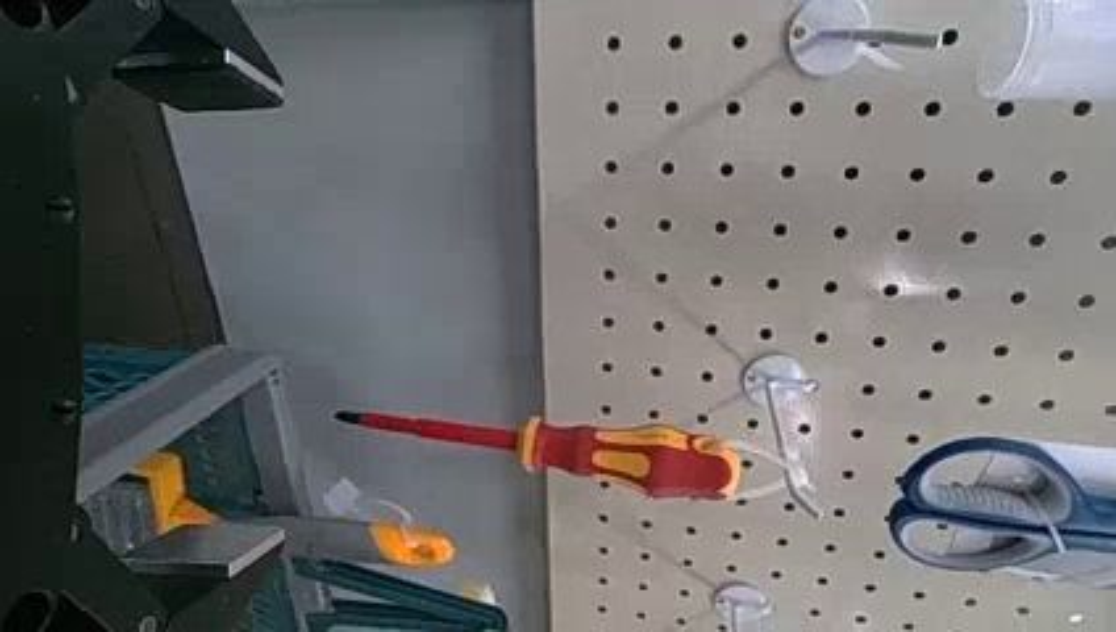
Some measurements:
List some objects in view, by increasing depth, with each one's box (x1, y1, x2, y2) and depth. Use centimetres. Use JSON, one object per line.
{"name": "clear plastic container", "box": [979, 0, 1116, 100], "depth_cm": 15.7}
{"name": "blue handled scissors", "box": [890, 437, 1116, 585], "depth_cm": 22.6}
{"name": "metal pegboard hook", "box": [787, 0, 942, 76], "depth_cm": 24.9}
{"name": "orange handled tool", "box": [337, 413, 742, 500], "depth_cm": 24.9}
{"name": "beige pegboard", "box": [537, 0, 1116, 632], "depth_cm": 27.7}
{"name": "metal pegboard hook", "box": [740, 356, 821, 519], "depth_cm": 31.7}

